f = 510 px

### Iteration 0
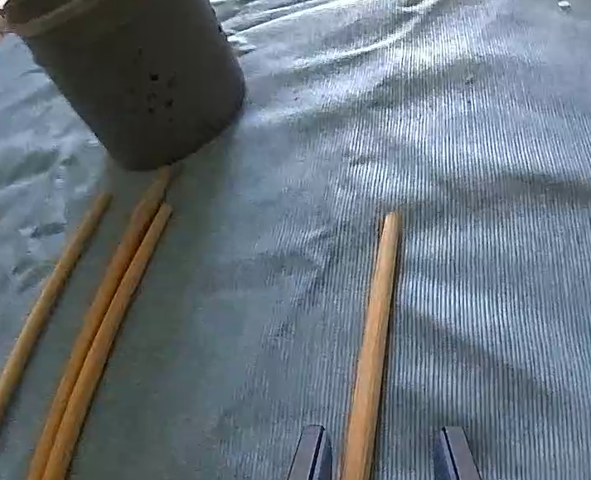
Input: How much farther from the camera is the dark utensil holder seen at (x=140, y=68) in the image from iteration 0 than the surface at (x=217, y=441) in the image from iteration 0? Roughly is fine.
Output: 44 mm.

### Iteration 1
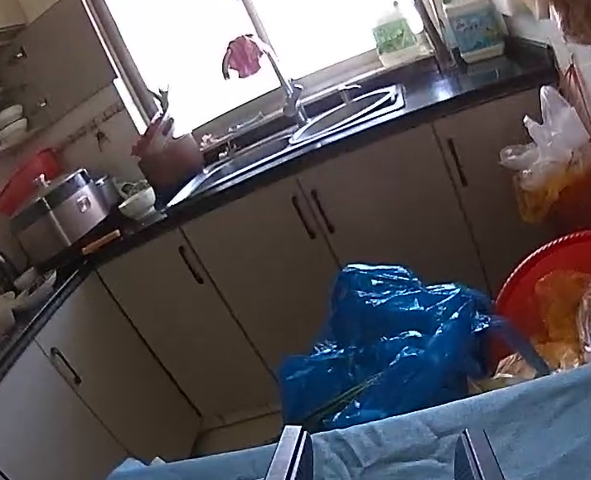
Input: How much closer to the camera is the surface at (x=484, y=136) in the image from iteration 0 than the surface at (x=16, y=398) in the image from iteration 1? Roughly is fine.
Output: 926 mm.

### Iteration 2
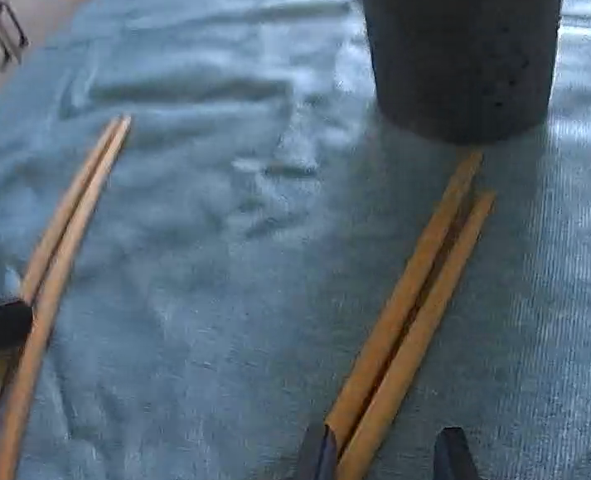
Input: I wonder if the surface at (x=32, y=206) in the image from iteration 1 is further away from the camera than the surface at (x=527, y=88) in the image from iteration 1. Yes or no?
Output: Yes.
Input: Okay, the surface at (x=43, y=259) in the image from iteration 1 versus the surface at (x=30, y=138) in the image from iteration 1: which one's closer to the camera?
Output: The surface at (x=43, y=259) in the image from iteration 1.

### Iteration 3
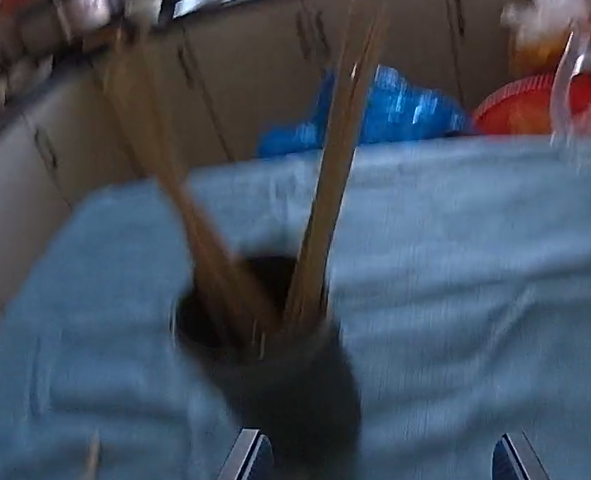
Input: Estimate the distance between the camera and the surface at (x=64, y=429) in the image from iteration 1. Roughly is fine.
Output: 1205 mm.
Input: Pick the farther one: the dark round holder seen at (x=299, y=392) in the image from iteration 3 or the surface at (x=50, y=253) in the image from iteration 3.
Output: The surface at (x=50, y=253) in the image from iteration 3.
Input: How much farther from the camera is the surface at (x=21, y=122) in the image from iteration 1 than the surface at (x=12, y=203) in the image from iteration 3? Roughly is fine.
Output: 664 mm.
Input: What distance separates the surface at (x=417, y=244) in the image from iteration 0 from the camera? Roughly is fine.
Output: 159 mm.
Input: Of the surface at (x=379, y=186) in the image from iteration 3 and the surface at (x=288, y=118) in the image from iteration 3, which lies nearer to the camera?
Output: The surface at (x=379, y=186) in the image from iteration 3.
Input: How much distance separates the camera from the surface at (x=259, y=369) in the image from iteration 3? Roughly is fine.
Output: 223 mm.
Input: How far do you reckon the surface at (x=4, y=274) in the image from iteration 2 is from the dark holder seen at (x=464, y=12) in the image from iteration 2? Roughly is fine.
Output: 221 mm.
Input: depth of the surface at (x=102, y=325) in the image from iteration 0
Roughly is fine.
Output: 180 mm.
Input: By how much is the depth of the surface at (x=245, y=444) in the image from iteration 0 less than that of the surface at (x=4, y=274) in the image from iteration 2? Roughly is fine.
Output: 76 mm.
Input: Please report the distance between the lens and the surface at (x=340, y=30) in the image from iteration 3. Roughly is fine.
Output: 1315 mm.
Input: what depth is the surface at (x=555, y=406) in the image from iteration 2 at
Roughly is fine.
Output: 122 mm.
